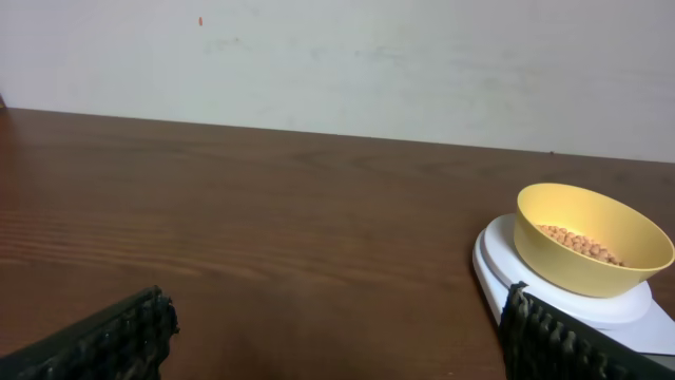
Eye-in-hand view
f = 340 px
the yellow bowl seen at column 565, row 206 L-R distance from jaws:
22.7 cm right
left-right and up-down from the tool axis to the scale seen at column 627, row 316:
23.3 cm right / 14.1 cm down
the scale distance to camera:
27.5 cm
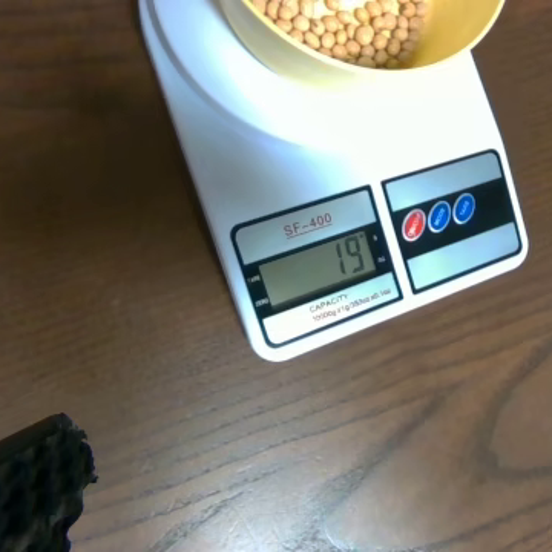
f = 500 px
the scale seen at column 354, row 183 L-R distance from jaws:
1.1 cm right
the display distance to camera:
22.3 cm
